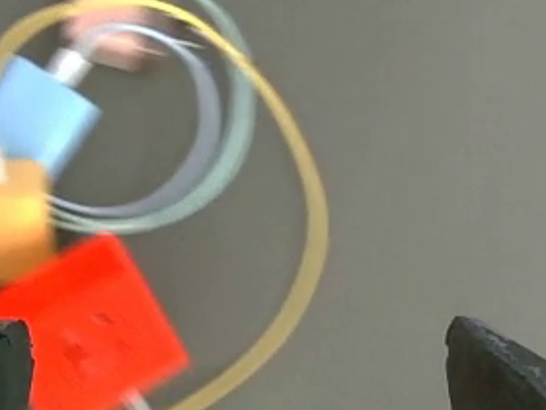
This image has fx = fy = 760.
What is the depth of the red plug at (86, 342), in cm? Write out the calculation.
True size ≈ 6.0 cm
Endpoints: (42, 266), (122, 402)
Apparent size = √((122 − 42)² + (402 − 266)²) = 158 px
Depth = focal length × true size ÷ apparent size = 760 × 6.0 ÷ 158 = 28.9 cm
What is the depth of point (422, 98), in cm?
42.1
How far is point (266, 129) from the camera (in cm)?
38.8
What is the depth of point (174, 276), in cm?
36.0
